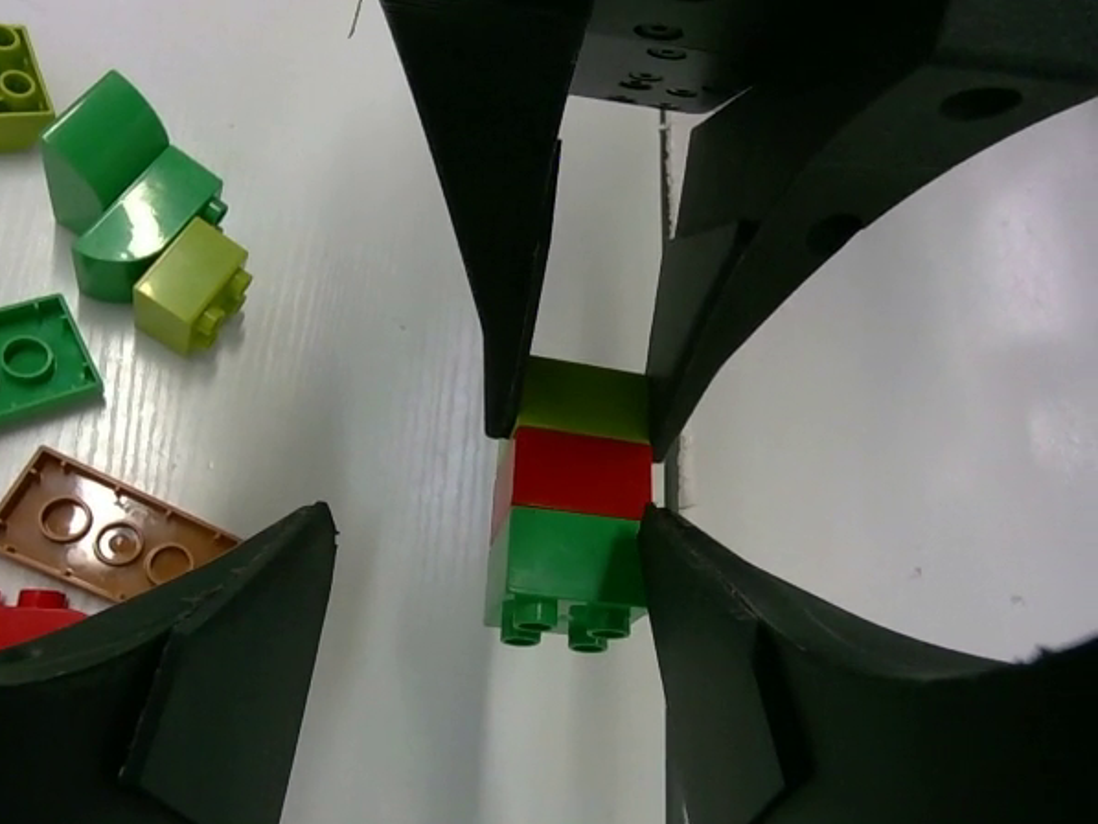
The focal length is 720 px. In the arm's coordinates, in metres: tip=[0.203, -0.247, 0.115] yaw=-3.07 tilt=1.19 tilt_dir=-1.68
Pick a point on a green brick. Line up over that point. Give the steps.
Green brick: at (565, 569)
Spot straight below the gripper: (366, 575)
Gap right in the image ≈ 0.017 m
Gap up in the image ≈ -0.009 m
Image right, in the arm's axes = (cos(yaw), sin(yaw)) = (cos(-3.07), sin(-3.07)) = (-0.997, -0.072)
Image up, in the arm's axes = (-sin(yaw), cos(yaw)) = (0.072, -0.997)
Move = gap right · image right + gap up · image up = 0.017 · (-0.997, -0.072) + (-0.009) · (0.072, -0.997) = (-0.018, 0.008) m
New position = tip + move = (0.203, -0.247) + (-0.018, 0.008) = (0.185, -0.239) m
Distance to move = √((-0.018)² + 0.008²) = 0.01970 m
Lined up before moving (within 0.02 m)? 0.01970 < 0.02, so yes
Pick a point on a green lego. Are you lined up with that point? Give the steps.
Green lego: at (8, 363)
Spot straight below the gripper: (366, 575)
Gap right in the image ≈ -0.113 m
Gap up in the image ≈ 0.058 m
Image right, in the arm's axes = (cos(yaw), sin(yaw)) = (cos(-3.07), sin(-3.07)) = (-0.997, -0.072)
Image up, in the arm's axes = (-sin(yaw), cos(yaw)) = (0.072, -0.997)
Move = gap right · image right + gap up · image up = -0.113 · (-0.997, -0.072) + 0.058 · (0.072, -0.997) = (0.117, -0.050) m
New position = tip + move = (0.203, -0.247) + (0.117, -0.050) = (0.320, -0.297) m
Distance to move = √(0.117² + (-0.050)²) = 0.127 m
Lined up (within 0.02 m)? 0.127 ≥ 0.02, so no
